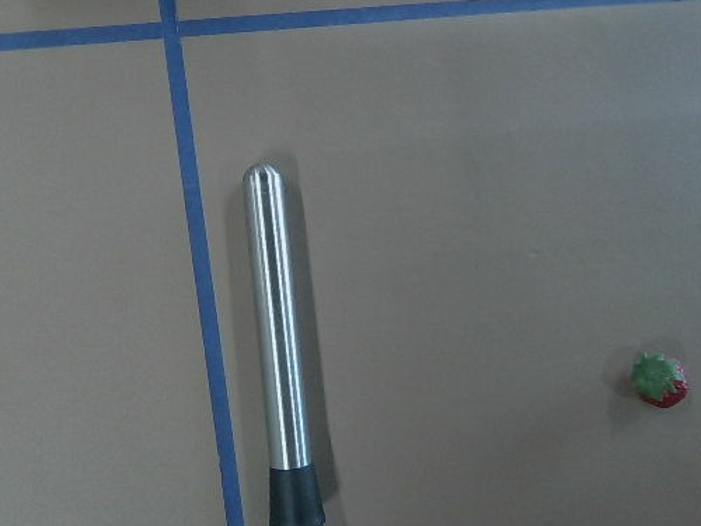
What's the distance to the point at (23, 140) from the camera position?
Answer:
Roughly 36.5cm.
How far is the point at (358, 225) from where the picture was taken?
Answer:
Around 39.8cm.
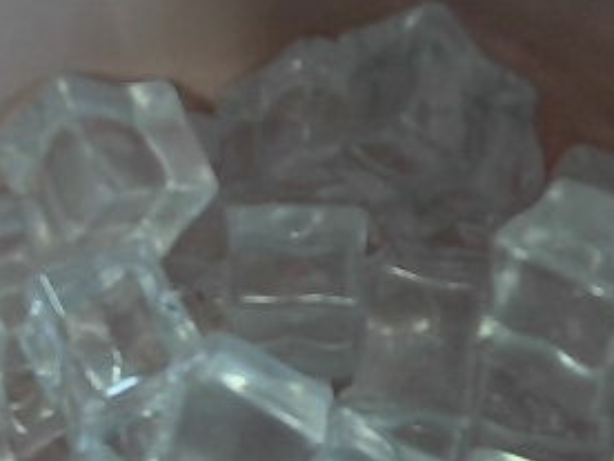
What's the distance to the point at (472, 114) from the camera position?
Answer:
Roughly 14.8cm.
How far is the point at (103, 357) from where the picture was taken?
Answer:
Around 15.4cm.
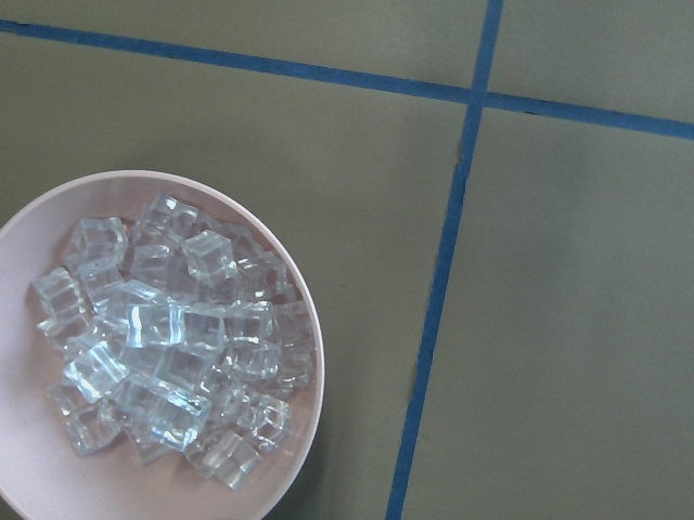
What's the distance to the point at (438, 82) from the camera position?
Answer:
Roughly 33.4cm.
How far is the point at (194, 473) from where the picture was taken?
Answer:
Around 31.1cm.
